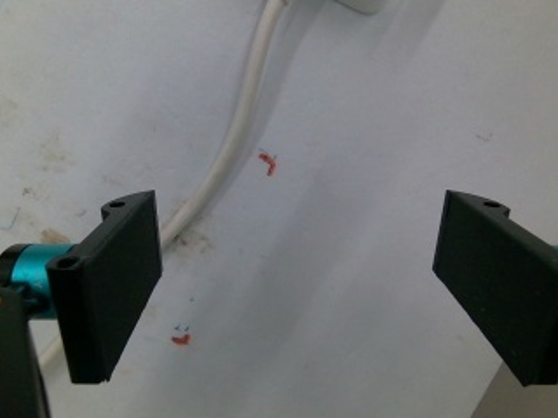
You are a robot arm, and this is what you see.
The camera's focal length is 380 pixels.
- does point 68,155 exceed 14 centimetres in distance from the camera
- yes
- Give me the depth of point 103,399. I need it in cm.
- 18.8 centimetres
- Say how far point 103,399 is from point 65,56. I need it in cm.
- 17.3 centimetres
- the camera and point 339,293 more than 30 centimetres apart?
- no
